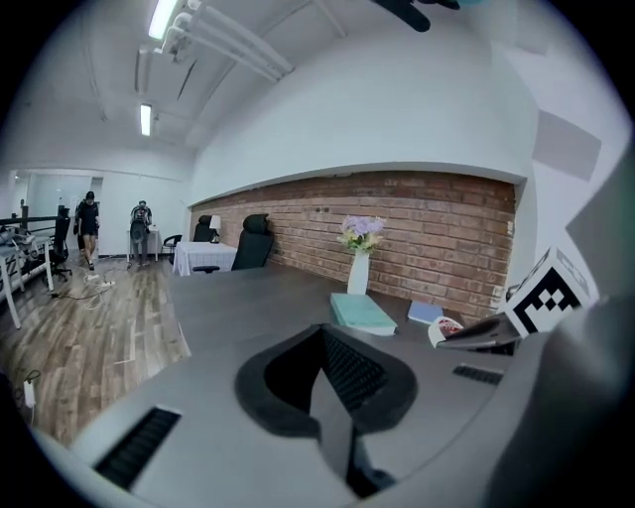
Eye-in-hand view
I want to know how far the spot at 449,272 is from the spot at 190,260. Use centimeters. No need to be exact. About 182 cm.
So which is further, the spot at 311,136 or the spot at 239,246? The spot at 239,246.
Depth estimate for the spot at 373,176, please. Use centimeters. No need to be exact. About 77 cm.
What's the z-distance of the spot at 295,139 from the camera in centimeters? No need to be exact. About 91 cm.
